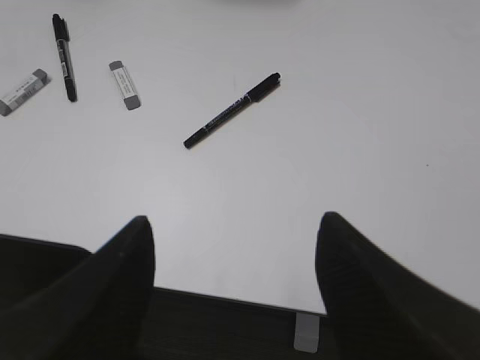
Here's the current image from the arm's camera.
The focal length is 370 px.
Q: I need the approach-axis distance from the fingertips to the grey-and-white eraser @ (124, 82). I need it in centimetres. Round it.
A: It's 32 centimetres.
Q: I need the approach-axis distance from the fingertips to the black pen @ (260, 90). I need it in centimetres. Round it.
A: It's 30 centimetres.
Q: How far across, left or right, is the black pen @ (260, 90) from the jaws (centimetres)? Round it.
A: 3 centimetres right, more or less.
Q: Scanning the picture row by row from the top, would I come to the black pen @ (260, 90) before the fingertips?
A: Yes.
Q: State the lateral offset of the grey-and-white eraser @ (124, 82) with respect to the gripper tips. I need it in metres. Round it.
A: It comes to 0.12 metres left.
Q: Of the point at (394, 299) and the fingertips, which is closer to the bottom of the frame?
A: The point at (394, 299) is nearer the bottom of the frame than the fingertips.
